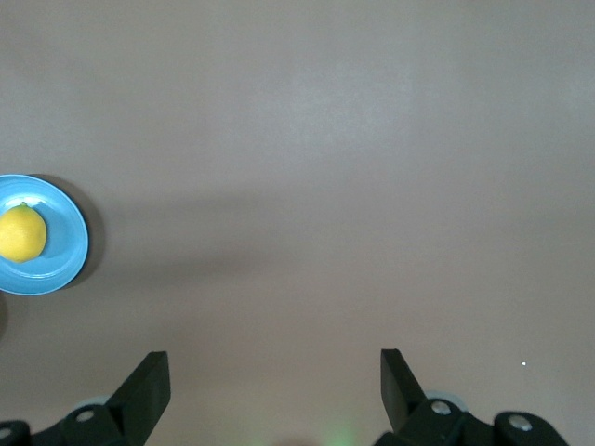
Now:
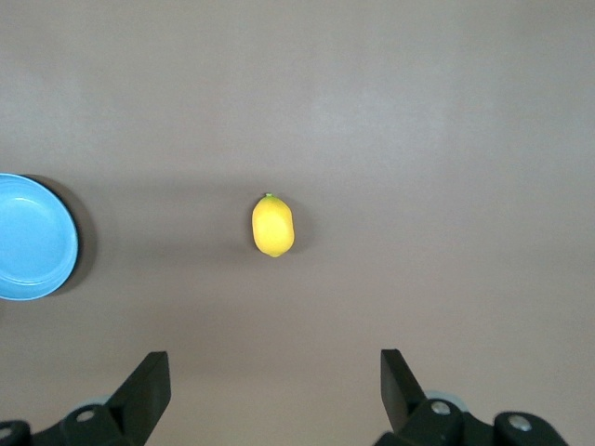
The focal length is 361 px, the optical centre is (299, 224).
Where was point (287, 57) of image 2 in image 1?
[264, 39]
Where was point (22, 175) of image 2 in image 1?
[29, 174]
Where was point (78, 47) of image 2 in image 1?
[67, 48]
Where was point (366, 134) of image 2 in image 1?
[344, 103]
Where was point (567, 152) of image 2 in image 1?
[522, 101]
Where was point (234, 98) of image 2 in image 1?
[220, 81]
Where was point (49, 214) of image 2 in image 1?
[57, 209]
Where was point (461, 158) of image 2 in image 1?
[430, 116]
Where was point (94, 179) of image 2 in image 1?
[96, 172]
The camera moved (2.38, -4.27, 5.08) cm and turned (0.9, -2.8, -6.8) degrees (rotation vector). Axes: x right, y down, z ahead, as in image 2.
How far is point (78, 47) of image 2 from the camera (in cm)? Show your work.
Match in image 1: (67, 48)
Lens distortion: small
Without the rotation = (67, 48) rotated by (-0.9, 2.8, 6.8) degrees = (114, 36)
Parallax in x = 114 - 78 = 36 px
Pixels from centre = 114 - 299 = -185 px
Depth = (focal length * move right - pixels from centre * move ahead) / parallax = (361 * 2.38 - (-185) * 5.08) / 36 = (859.18 - (-939.8)) / 36 = 1798.98 / 36 = 50.0 cm
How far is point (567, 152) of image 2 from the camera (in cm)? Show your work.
Match in image 1: (522, 101)
Lens distortion: small
Without the rotation = (522, 101) rotated by (-0.9, 2.8, 6.8) degrees = (559, 132)
Parallax in y = 132 - 152 = -20 px
Pixels from centre = 132 - 224 = -92 px
Depth = (focal length * move down - pixels from centre * move ahead) / parallax = (361 * (-4.27) - (-92) * 5.08) / (-20) = (-1541.47 - (-467.36)) / (-20) = -1074.11 / (-20) = 53.7 cm
